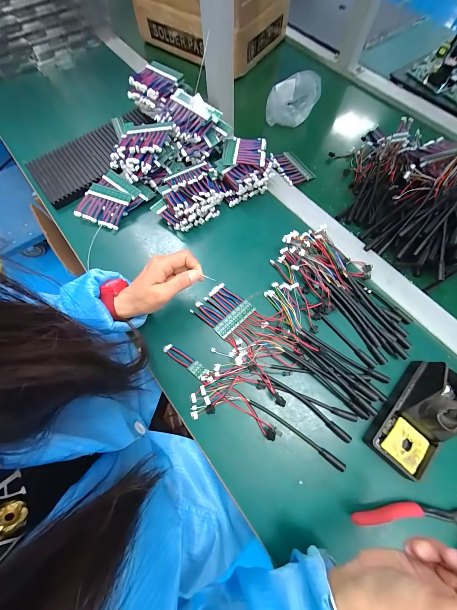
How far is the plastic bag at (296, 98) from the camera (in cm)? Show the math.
Endpoints: (307, 70), (272, 126)
True size ≈ 15.6 cm
Apparent size = √((307 - 272)² + (126 - 70)²) = 66 px
Focal length ≈ 230 px
Depth = focal length · true size / apparent size = 230 · 15.6 / 66 = 54.4 cm
